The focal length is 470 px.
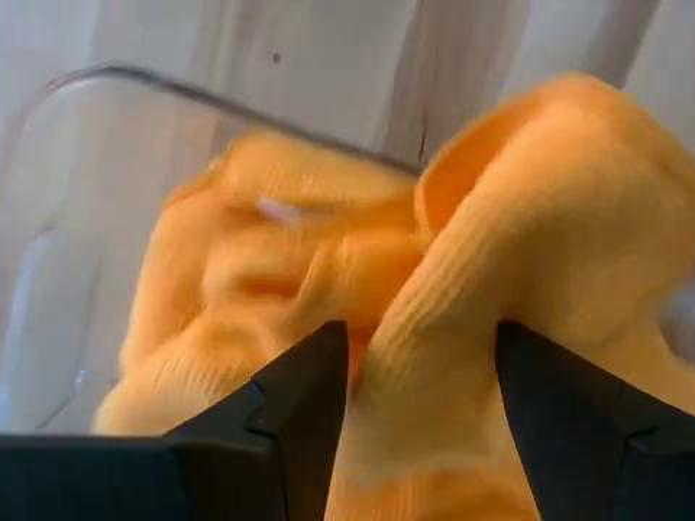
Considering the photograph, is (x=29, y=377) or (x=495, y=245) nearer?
(x=495, y=245)

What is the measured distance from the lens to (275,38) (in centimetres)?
20.5

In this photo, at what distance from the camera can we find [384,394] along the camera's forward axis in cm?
10.7

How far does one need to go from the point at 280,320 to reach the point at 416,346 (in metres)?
0.039

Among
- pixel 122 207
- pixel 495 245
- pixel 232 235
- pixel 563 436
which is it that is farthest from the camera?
pixel 122 207

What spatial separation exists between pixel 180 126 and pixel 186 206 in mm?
90

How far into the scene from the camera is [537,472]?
0.268 feet

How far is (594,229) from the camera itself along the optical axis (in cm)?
10.1

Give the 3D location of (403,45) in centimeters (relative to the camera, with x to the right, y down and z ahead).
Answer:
(2.3, -8.9, 19.4)

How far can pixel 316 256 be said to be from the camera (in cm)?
12.4

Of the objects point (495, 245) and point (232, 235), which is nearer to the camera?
point (495, 245)

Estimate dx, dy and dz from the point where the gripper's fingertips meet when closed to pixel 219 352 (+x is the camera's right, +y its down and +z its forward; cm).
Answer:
(-5.2, 0.4, 1.6)

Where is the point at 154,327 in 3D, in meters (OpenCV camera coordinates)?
(-0.057, 0.020, 0.143)

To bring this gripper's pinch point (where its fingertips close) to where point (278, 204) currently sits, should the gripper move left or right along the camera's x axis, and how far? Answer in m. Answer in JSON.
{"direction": "left", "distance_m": 0.039}

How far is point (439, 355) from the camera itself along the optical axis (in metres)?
0.105

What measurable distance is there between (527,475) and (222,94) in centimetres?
19.4

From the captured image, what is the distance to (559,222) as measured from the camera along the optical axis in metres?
0.099

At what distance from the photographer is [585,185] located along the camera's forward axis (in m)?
0.098

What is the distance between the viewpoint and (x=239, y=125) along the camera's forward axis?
0.215 meters

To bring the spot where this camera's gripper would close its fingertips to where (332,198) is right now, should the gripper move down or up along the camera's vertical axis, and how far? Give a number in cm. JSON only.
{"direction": "up", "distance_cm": 3.8}

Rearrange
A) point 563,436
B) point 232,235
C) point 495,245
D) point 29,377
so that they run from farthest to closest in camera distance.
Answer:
point 29,377, point 232,235, point 495,245, point 563,436

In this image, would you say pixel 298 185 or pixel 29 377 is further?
pixel 29 377

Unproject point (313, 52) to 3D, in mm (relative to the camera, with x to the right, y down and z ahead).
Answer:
(-14, -89, 202)

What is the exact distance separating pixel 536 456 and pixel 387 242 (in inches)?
2.51

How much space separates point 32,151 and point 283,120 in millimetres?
128

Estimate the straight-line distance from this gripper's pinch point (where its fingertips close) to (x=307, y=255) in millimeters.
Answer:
42

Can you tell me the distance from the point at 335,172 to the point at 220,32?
11.1cm
